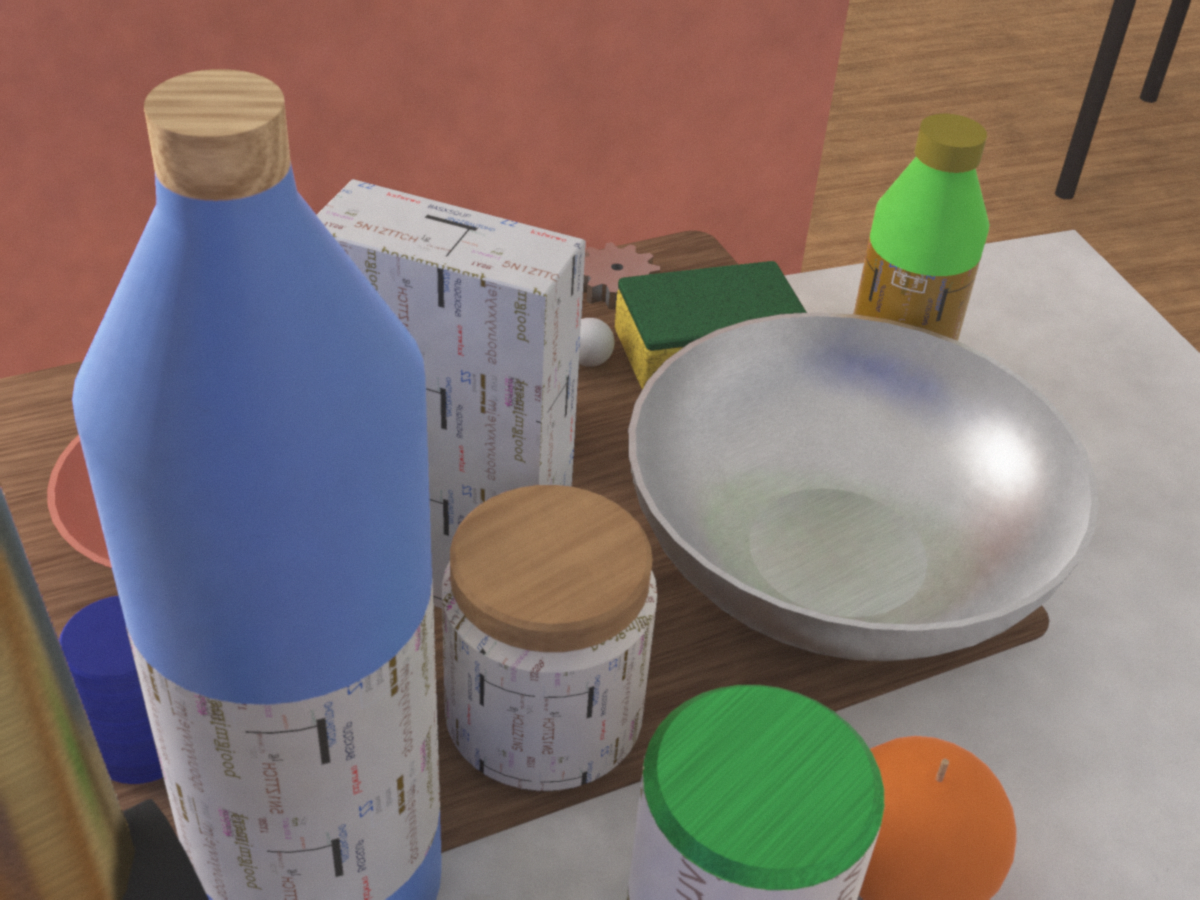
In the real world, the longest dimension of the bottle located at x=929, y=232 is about 99mm.
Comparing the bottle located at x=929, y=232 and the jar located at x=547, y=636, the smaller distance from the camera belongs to the jar.
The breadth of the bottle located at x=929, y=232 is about 52mm.
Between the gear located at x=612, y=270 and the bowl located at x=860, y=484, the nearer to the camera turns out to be the bowl.
